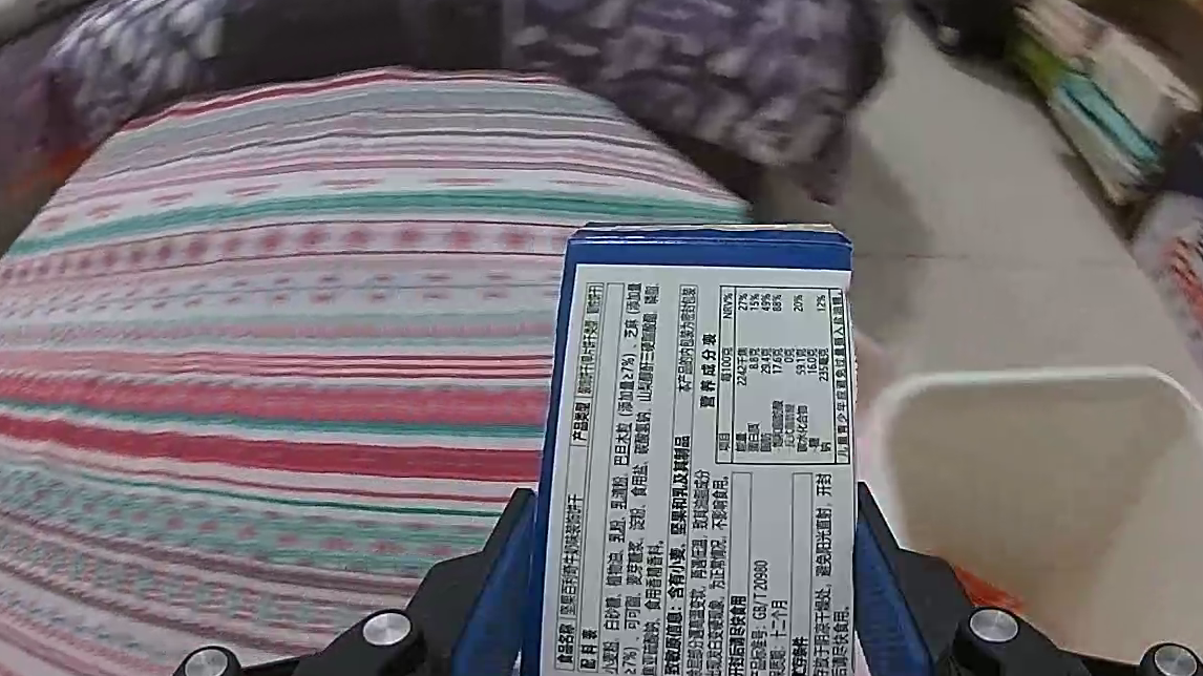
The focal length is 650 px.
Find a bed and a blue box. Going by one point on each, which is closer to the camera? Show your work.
Bed: pixel (232, 383), depth ≈ 25.3 cm
Blue box: pixel (699, 479), depth ≈ 10.8 cm
Compare the depths: 10.8 < 25.3
Closer to the camera: blue box
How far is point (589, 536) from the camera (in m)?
0.107
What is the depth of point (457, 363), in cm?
27.3
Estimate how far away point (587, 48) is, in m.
0.454
